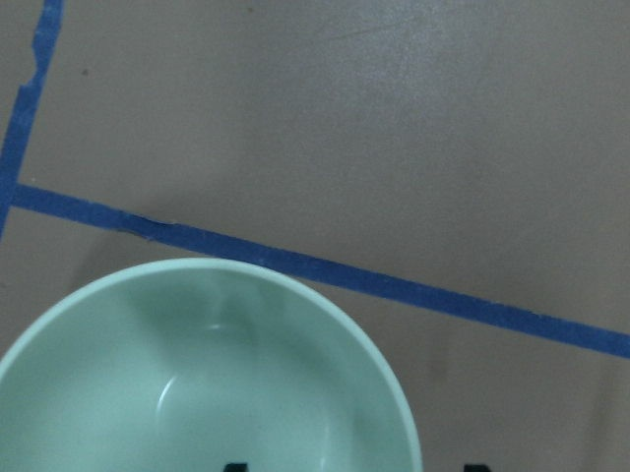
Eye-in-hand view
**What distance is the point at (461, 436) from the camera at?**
18.7cm.

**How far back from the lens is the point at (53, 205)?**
18.4cm.

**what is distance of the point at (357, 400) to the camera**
15.5cm.

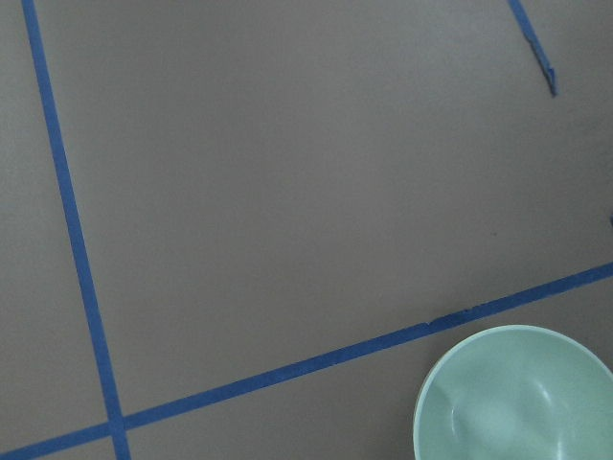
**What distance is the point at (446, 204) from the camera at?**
34.9cm.

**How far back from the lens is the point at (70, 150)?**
35.4cm.

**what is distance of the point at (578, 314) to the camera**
33.4cm.

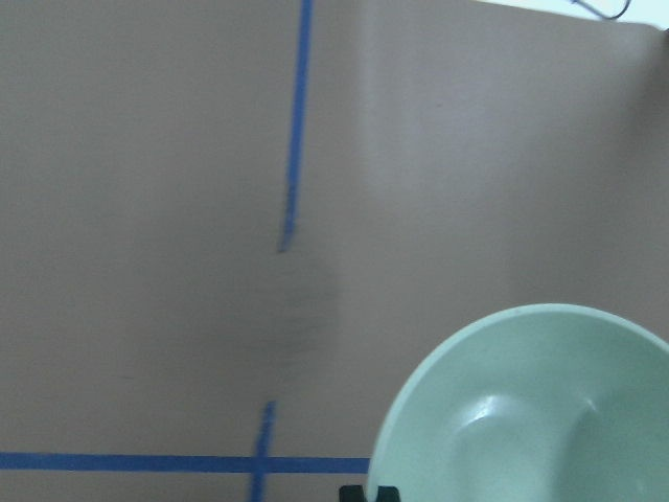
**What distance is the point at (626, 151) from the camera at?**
43.9cm.

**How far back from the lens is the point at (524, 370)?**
20.1cm.

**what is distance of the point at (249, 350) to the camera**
33.5cm.

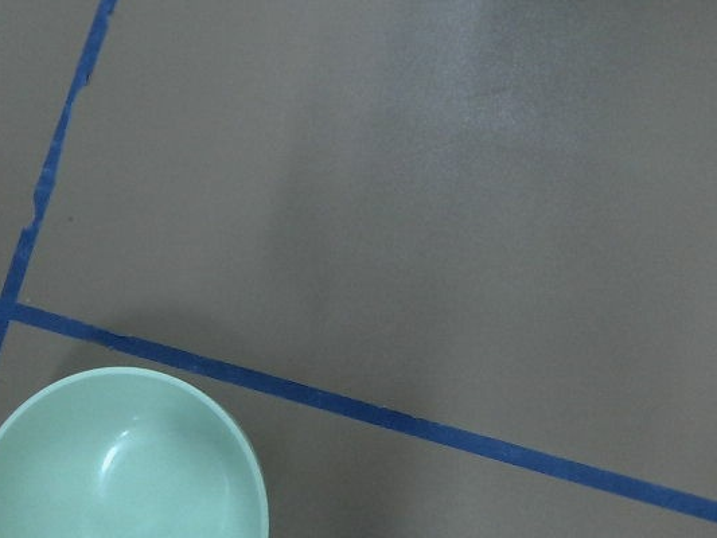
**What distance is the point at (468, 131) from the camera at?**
33.0cm.

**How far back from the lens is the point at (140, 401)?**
29.6cm.

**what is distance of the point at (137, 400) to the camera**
29.5cm.

